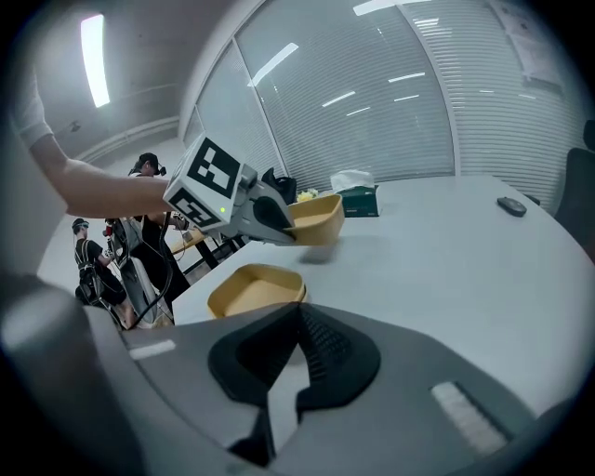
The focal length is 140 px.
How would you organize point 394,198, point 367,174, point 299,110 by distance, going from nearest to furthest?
1. point 367,174
2. point 394,198
3. point 299,110

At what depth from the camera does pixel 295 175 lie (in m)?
1.019

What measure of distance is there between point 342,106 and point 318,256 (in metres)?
0.809

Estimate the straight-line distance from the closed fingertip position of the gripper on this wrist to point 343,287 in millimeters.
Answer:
137

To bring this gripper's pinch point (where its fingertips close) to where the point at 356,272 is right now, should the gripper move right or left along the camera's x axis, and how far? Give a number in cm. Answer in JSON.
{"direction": "right", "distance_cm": 10.6}

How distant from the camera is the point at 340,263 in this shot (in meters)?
0.265

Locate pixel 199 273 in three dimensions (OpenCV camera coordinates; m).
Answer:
(-1.846, 0.723, 2.210)

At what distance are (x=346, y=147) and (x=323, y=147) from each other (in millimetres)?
144

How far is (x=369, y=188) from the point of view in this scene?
1.200 feet

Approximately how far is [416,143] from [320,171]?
58.5cm

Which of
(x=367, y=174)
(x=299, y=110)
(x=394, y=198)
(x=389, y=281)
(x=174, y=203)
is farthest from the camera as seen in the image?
(x=299, y=110)

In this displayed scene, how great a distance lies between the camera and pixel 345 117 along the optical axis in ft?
2.003

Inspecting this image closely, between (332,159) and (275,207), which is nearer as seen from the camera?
(275,207)

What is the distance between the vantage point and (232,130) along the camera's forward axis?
1.110 m

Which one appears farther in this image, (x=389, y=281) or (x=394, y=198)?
(x=394, y=198)

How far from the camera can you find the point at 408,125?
46.1 centimetres

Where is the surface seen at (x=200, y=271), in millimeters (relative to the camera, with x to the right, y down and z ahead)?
(-1866, 703, 2266)

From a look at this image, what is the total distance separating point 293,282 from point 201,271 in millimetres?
2851

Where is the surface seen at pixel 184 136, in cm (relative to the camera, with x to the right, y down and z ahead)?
(-207.7, -177.6, 178.3)

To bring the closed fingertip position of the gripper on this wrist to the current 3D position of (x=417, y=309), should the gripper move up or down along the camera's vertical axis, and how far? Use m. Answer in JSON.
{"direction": "down", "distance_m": 0.041}

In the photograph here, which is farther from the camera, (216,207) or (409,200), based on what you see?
(409,200)

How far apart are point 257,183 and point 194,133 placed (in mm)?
2495

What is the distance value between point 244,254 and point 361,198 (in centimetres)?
41.1

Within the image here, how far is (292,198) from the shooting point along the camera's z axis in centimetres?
82.2

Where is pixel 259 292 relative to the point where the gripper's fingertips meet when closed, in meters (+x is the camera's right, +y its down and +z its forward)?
(-0.069, 0.057, 0.143)

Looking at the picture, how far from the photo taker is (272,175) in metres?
0.841

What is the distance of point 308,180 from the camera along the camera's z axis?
3.214 ft
